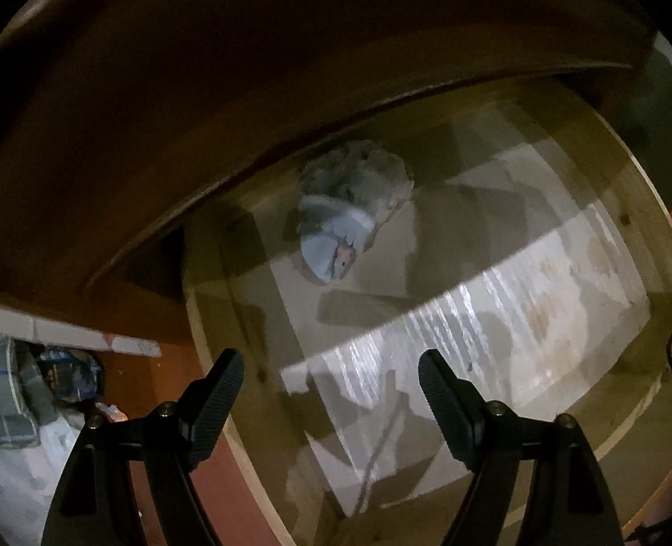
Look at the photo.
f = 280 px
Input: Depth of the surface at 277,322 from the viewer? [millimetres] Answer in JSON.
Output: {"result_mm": 216}
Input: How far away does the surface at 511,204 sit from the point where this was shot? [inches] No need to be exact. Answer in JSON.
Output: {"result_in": 7}
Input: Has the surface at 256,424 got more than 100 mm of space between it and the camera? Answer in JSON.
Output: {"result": true}
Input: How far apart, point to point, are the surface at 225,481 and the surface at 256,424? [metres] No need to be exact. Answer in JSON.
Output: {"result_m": 0.45}
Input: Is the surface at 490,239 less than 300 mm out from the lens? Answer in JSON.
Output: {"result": true}
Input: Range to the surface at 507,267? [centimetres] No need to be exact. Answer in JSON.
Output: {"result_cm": 18}
